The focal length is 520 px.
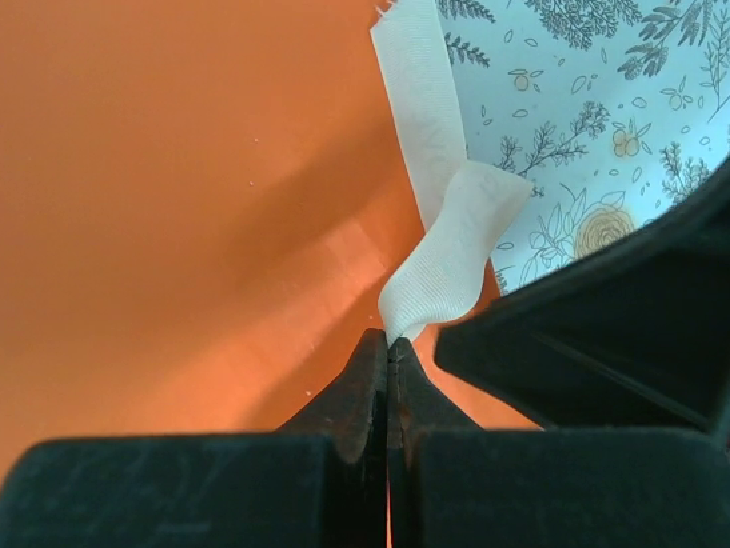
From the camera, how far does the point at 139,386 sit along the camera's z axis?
194mm

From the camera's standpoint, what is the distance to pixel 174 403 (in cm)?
19.8

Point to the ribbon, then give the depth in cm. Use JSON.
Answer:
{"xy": [449, 244], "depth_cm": 14.9}

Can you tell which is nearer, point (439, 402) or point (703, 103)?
point (439, 402)

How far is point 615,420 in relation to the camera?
0.134m

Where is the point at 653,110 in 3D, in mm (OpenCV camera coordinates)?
(151, -86, 266)

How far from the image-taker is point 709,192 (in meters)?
0.105

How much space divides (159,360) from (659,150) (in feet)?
0.861

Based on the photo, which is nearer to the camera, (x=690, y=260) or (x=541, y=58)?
(x=690, y=260)

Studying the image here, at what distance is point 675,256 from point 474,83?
14.8 cm

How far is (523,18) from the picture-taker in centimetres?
24.1

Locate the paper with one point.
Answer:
(162, 198)

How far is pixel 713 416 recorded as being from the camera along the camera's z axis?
0.112m

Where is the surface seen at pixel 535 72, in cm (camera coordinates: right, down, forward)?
(8.1, -9.6, 24.5)

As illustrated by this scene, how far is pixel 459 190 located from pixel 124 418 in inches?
5.75

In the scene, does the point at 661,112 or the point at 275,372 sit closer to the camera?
the point at 275,372

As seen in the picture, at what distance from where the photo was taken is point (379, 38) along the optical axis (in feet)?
0.631

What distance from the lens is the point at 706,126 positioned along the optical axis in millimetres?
277

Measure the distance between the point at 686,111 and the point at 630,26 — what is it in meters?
0.056
